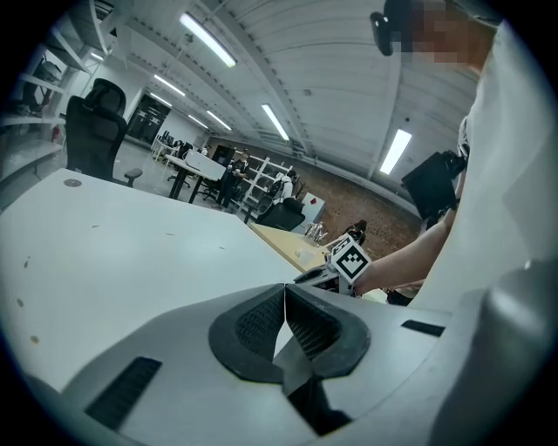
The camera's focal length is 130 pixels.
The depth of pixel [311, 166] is 3.94 m.
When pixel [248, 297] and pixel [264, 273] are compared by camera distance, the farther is pixel [264, 273].
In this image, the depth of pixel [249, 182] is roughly 4.14 m.
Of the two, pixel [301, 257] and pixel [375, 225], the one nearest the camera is pixel [301, 257].
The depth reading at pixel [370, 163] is 2.69 m.
